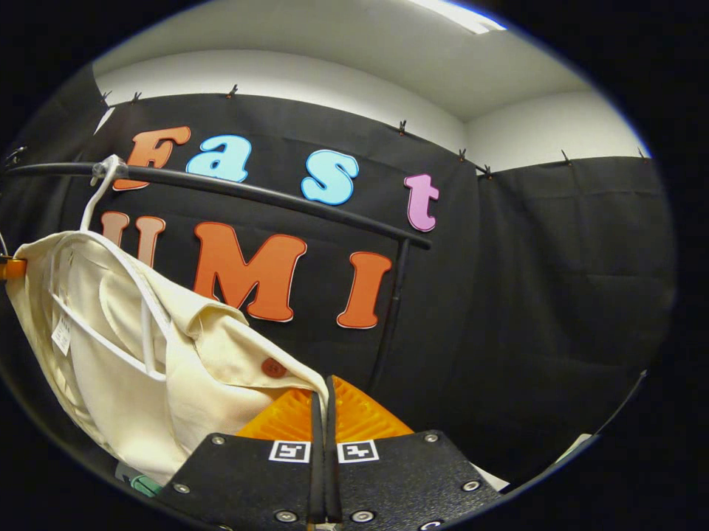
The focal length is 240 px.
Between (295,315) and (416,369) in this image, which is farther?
(416,369)

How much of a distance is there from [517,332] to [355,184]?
0.977 m

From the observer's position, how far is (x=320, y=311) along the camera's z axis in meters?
0.814

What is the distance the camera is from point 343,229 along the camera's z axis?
0.844m

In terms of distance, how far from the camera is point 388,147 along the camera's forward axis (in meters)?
0.917

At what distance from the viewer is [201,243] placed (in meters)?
0.664

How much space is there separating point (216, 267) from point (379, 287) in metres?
0.594

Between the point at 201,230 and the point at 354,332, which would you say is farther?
the point at 354,332

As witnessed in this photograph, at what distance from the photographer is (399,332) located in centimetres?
90.4

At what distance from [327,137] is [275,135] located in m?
0.214

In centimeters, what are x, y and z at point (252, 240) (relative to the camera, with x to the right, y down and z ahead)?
(-33.8, -9.7, 73.3)

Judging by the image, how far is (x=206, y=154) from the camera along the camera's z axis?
666 mm

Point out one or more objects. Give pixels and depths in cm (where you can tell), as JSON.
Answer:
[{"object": "black rail", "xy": [261, 195], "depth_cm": 24.0}, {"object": "garment", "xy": [142, 346]}, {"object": "brown button", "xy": [273, 367]}]

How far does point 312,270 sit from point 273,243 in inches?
6.78

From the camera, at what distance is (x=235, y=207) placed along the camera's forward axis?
27.94 inches

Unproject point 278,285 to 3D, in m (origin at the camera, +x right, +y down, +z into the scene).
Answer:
(-0.253, 0.078, 0.759)

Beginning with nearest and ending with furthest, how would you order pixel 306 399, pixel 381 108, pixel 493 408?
pixel 306 399 → pixel 493 408 → pixel 381 108

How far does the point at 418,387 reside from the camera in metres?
0.938
